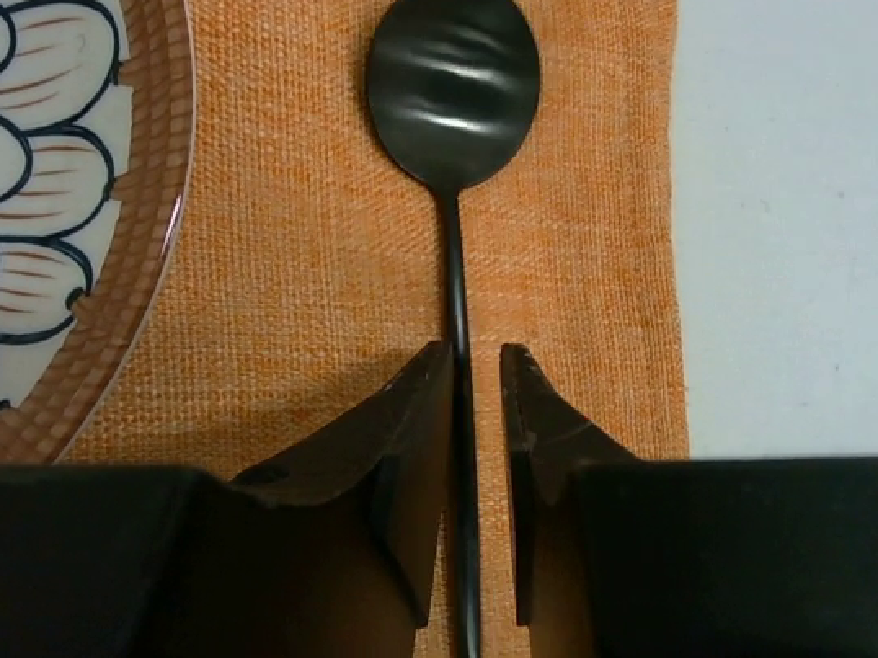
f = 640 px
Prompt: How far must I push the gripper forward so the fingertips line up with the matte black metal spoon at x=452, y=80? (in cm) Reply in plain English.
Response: Projected onto the approach axis, the distance from the fingertips to the matte black metal spoon at x=452, y=80 comes to 5.6 centimetres.

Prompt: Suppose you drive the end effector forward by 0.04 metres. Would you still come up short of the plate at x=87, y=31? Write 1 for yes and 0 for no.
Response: 0

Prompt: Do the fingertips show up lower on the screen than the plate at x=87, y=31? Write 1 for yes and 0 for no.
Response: 1.

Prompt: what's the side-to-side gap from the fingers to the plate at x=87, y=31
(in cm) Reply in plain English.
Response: Taken left-right from the claw, the plate at x=87, y=31 is located 7.1 centimetres left.

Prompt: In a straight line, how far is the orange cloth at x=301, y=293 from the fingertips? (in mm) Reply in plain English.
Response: The orange cloth at x=301, y=293 lies roughly 45 millimetres from the fingertips.

